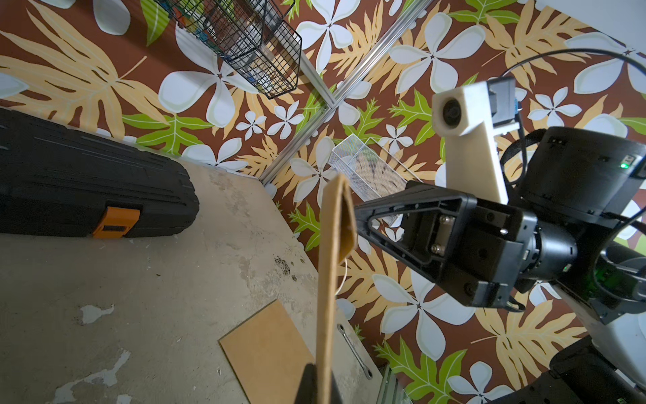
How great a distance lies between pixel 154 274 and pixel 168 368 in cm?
12.1

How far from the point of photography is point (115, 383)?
234 mm

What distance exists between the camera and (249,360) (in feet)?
1.165

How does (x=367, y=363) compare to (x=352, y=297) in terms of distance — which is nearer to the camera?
(x=367, y=363)

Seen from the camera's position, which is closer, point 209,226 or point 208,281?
point 208,281

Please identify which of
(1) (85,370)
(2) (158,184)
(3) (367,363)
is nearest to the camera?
(1) (85,370)

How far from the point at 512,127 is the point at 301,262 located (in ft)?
1.938

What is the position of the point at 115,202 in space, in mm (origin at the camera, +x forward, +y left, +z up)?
(292, 265, -4)

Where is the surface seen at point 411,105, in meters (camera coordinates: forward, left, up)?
(0.705, -0.282, 0.274)

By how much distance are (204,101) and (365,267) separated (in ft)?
2.030

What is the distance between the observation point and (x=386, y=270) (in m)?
0.690

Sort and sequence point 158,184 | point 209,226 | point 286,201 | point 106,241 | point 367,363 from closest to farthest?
1. point 106,241
2. point 158,184
3. point 209,226
4. point 367,363
5. point 286,201

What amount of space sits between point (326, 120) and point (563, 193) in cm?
72.4

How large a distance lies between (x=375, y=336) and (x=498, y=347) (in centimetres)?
30.5

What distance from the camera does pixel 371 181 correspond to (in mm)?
734

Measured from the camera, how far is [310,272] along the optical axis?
678mm

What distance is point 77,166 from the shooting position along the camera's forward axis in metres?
0.281

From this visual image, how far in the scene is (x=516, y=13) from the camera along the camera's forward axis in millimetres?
614

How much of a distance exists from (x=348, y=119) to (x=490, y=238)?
2.308ft

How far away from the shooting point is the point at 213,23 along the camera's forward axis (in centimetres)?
42.0

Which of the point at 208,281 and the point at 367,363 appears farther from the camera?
the point at 367,363

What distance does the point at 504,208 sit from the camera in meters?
0.158

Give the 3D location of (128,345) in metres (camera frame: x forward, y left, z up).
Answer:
(0.261, 0.223, -0.157)
